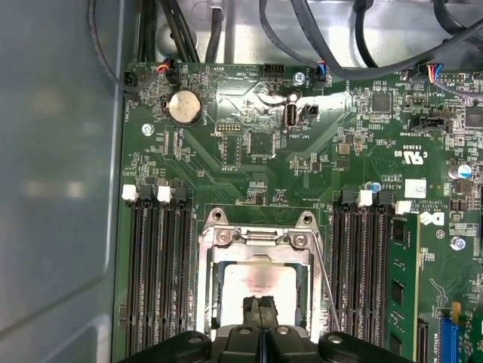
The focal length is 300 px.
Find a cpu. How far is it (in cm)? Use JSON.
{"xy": [260, 282], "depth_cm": 17.7}
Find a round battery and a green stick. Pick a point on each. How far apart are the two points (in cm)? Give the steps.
Round battery: at (185, 108), depth ~ 18.4 cm
Green stick: at (400, 296), depth ~ 16.2 cm
Difference across the image ~ 16.2 cm
Depth difference = 18.4 - 16.2 = 2.2 cm
Total distance = sqrt(difference across the image**2 + depth difference**2) = sqrt(16.2**2 + 2.2**2) = 16.3 cm
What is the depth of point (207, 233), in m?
0.183
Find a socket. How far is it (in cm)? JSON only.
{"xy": [256, 237], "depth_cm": 18.0}
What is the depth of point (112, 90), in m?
0.180
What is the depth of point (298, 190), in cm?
18.6
